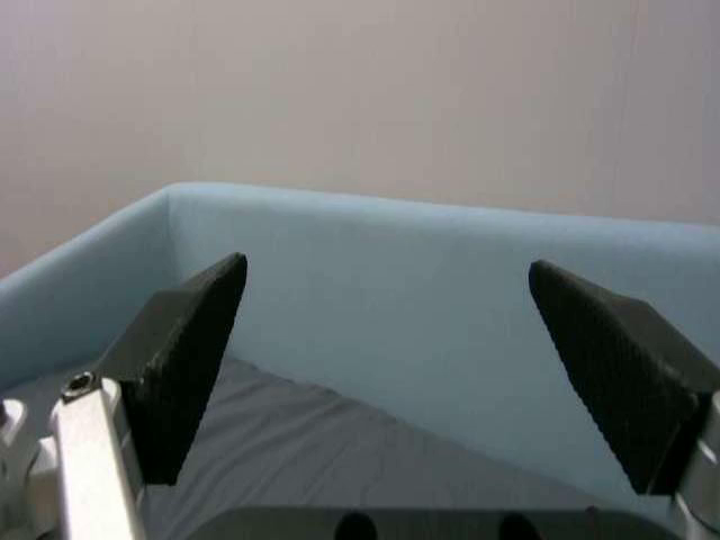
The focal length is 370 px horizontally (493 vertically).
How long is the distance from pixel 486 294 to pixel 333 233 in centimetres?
35.4

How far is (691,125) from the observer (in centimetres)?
66.2

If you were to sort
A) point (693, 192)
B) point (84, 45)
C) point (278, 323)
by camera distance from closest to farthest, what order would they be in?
point (693, 192), point (278, 323), point (84, 45)

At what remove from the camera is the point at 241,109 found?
1.073m

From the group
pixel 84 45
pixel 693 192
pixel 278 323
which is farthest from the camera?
pixel 84 45

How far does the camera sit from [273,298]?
948 mm

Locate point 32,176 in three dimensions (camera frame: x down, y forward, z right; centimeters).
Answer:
(-32.2, 158.0, -141.5)

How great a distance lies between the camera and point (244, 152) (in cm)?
109.2

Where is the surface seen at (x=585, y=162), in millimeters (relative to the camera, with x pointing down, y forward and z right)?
(-171, 739, 465)

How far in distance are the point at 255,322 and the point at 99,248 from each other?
1.383ft

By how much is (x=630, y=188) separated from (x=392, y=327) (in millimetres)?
519

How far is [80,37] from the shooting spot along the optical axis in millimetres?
1320

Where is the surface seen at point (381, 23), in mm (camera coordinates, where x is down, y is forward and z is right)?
(-449, 867, 59)

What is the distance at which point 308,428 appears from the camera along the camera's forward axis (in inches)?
28.31

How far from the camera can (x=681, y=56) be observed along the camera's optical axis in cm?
65.4

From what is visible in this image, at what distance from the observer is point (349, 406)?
0.816 metres

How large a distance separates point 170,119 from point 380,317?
0.892m

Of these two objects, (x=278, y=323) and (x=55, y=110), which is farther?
(x=55, y=110)

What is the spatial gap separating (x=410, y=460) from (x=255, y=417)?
311mm

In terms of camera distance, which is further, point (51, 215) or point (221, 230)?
point (51, 215)

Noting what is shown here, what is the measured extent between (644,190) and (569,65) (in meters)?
0.233

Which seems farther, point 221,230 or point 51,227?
point 51,227

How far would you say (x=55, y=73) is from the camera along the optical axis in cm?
140.9
